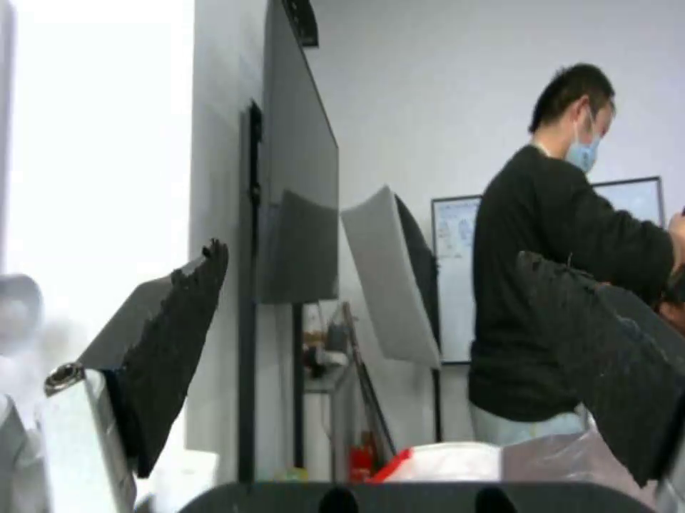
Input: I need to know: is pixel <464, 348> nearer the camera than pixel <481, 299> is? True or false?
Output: false
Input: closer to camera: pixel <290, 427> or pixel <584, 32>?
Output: That would be pixel <290, 427>.
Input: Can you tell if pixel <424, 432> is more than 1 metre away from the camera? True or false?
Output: true
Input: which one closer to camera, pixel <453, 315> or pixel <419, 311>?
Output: Pixel <419, 311>, I think.
